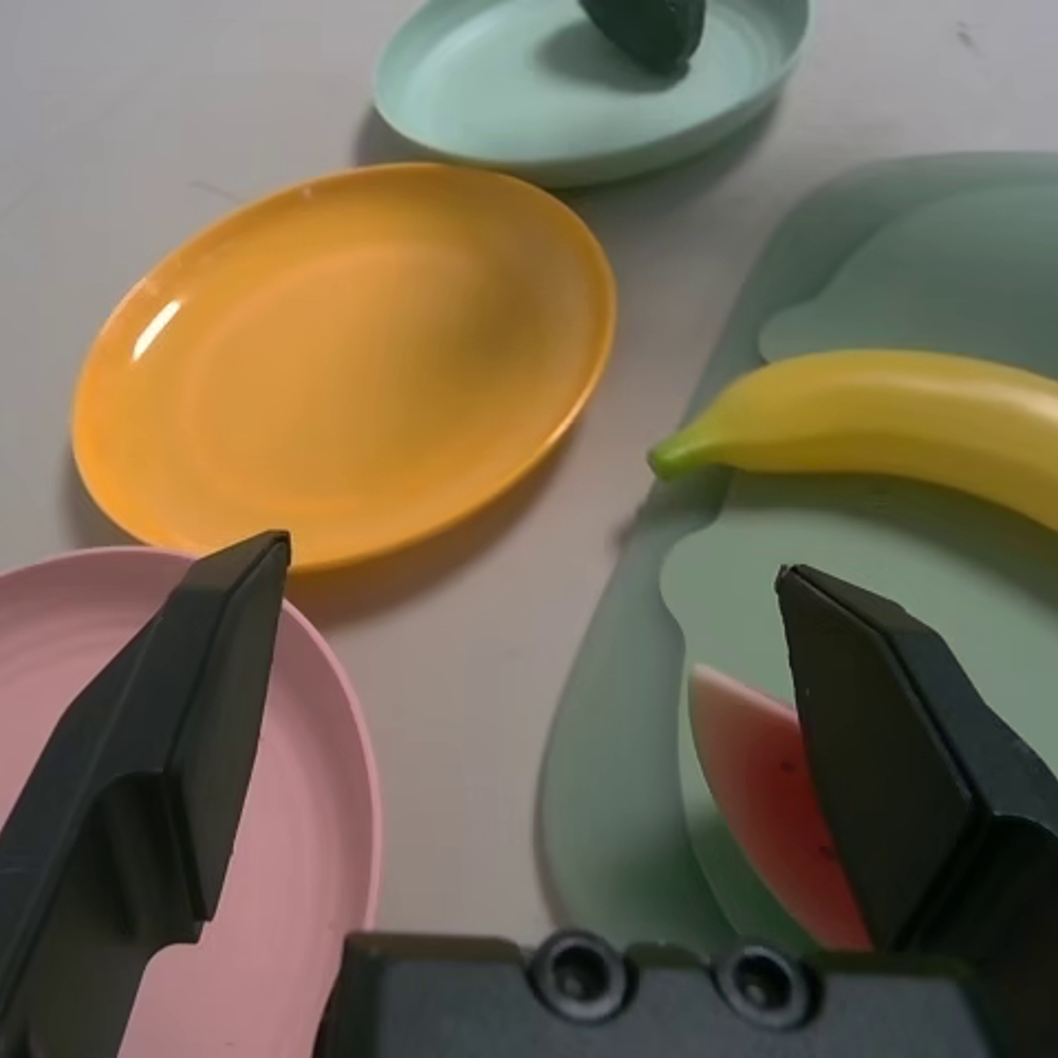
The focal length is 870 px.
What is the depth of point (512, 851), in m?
0.22
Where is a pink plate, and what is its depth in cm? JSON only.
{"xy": [750, 739], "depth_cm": 14.7}
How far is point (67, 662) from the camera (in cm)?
27.7
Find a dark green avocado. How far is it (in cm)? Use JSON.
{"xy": [655, 31], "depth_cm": 38.5}
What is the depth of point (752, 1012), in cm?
5.7
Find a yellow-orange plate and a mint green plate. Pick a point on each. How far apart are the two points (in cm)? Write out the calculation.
Yellow-orange plate: pixel (371, 347), depth ≈ 33.4 cm
Mint green plate: pixel (514, 87), depth ≈ 41.9 cm
Difference across the image ≈ 15.6 cm
Depth difference = 41.9 − 33.4 = 8.5 cm
Straight-line distance = √(difference across the image² + depth difference²) = √(15.6² + 8.5²) = 17.8 cm
